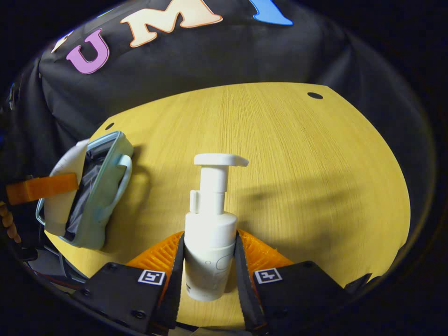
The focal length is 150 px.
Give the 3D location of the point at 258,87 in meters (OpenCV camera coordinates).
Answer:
(0.142, -0.349, 0.486)

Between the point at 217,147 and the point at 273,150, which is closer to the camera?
the point at 273,150

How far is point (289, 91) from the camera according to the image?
17.06 inches

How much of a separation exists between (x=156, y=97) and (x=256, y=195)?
0.662m

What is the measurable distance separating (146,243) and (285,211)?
0.232 meters

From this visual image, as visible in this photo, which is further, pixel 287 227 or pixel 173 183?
pixel 173 183

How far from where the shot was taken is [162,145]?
1.172 ft

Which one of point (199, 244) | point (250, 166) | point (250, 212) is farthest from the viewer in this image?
point (250, 166)

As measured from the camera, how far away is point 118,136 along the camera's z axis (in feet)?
0.941

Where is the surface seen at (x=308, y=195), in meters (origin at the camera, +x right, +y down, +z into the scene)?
(0.133, 0.047, 0.204)

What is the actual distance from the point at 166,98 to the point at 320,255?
0.763m

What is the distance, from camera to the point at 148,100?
59.0cm

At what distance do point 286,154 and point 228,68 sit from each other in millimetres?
483

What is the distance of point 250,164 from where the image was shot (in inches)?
10.52

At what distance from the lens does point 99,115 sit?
23.98 inches

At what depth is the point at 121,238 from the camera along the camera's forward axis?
0.207 metres

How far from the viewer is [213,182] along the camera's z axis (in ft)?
0.364
